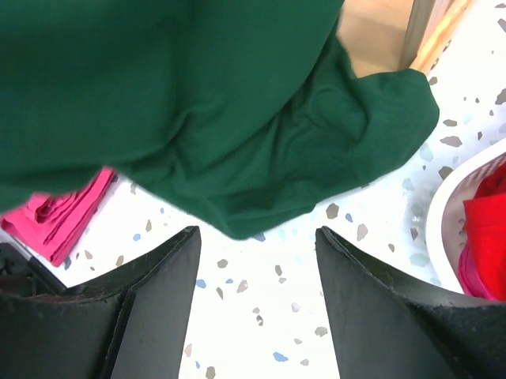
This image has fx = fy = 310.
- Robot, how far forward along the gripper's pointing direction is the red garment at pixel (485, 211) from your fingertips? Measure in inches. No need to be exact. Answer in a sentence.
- Counting only the direction the gripper points, the red garment at pixel (485, 211) is ahead of the jaw tips by 2in.
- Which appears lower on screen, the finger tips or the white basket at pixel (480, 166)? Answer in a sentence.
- The finger tips are lower in the picture.
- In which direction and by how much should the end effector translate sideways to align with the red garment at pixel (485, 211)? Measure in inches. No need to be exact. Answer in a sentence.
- Seen from the wrist camera, the red garment at pixel (485, 211) is offset from the fingertips by 7in right.
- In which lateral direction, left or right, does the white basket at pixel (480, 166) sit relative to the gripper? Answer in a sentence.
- The white basket at pixel (480, 166) is positioned to the gripper's right.
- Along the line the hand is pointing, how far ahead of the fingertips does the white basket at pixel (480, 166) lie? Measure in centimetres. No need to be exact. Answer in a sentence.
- Along the gripper's pointing direction, the white basket at pixel (480, 166) lies ahead of the fingertips by 10cm.
